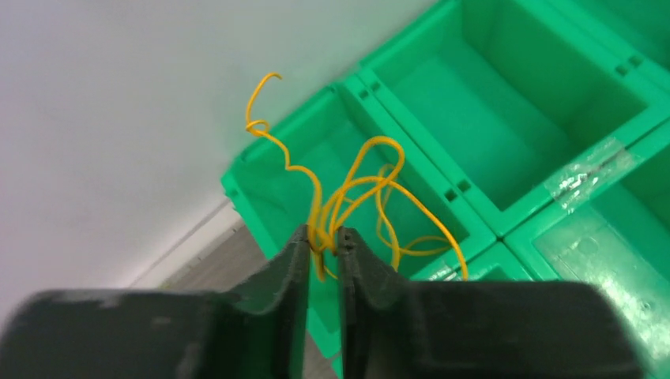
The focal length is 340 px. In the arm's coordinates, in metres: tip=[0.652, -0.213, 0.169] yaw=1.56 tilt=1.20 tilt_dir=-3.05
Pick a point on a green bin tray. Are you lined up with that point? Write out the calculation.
Green bin tray: at (482, 126)
Going straight down, the gripper lands at: (375, 264)
Offset right in the picture ≈ 0.096 m
Offset up in the picture ≈ 0.109 m
Picture right, in the arm's axes = (cos(yaw), sin(yaw)) = (cos(1.56), sin(1.56)) = (0.011, 1.000)
Picture up, in the arm's axes = (-sin(yaw), cos(yaw)) = (-1.000, 0.011)
Move = offset right * picture right + offset up * picture up = 0.096 * (0.011, 1.000) + 0.109 * (-1.000, 0.011) = (-0.108, 0.097) m
Goal = tip + move = (0.652, -0.213) + (-0.108, 0.097) = (0.544, -0.116) m
Length of the move = sqrt((-0.108)^2 + 0.097^2) = 0.145 m
Lined up (within 0.02 m)? 0.145 >= 0.02, so no
